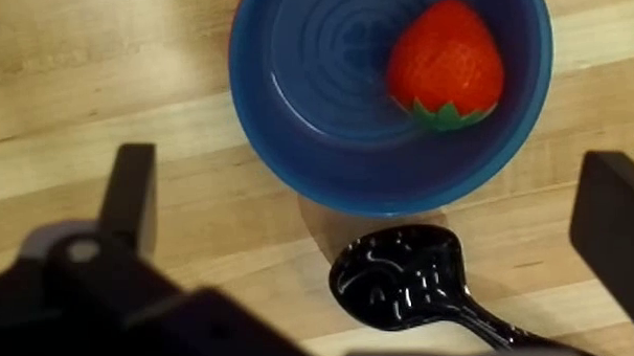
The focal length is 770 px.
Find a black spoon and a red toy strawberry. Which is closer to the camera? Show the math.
Black spoon: pixel (402, 279), depth ≈ 34.5 cm
Red toy strawberry: pixel (448, 59), depth ≈ 28.5 cm
Comparison: 28.5 < 34.5
Closer to the camera: red toy strawberry
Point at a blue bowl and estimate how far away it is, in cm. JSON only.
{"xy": [334, 34], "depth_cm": 32.2}
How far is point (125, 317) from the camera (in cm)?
9.5
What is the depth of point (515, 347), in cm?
35.6
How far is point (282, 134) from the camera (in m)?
0.327
